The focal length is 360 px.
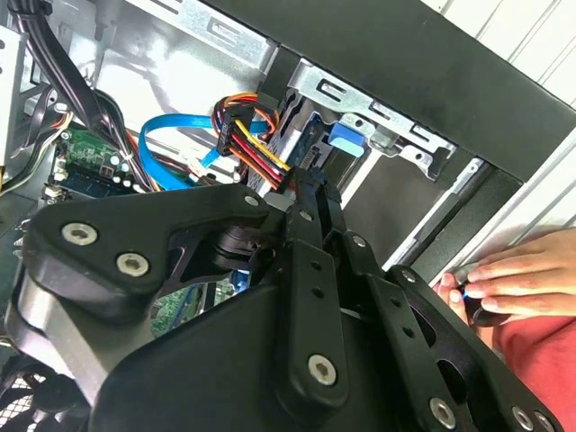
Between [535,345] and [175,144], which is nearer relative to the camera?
[175,144]

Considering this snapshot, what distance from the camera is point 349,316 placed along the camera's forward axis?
9.1 centimetres

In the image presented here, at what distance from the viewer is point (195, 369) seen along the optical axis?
6.0 cm

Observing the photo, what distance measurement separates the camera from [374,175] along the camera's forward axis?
293 millimetres

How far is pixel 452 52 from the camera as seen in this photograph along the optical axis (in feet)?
0.442

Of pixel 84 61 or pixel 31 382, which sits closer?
pixel 84 61

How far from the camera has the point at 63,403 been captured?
33.1cm

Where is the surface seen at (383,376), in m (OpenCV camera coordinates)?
(0.021, 0.035, 0.077)

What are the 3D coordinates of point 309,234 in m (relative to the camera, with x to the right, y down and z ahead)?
(0.007, 0.006, 0.112)

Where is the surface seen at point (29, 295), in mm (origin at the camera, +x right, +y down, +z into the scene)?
(-50, 16, 69)

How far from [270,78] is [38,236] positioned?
4.08 inches

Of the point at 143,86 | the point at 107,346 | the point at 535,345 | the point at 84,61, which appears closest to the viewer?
the point at 107,346

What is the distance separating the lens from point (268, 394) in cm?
6.2

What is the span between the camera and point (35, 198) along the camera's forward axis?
0.341 meters

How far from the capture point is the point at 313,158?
0.178 m

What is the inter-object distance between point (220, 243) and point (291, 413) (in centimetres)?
5.7

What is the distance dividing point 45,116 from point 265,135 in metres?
0.166

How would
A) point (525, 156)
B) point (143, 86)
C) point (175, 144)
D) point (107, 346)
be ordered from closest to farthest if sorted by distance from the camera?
point (107, 346)
point (525, 156)
point (143, 86)
point (175, 144)

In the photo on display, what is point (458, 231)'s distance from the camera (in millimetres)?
181

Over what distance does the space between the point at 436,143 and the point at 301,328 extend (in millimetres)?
123

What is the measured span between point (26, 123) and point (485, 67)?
265mm

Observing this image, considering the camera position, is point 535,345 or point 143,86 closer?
point 143,86

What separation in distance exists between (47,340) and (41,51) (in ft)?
0.500
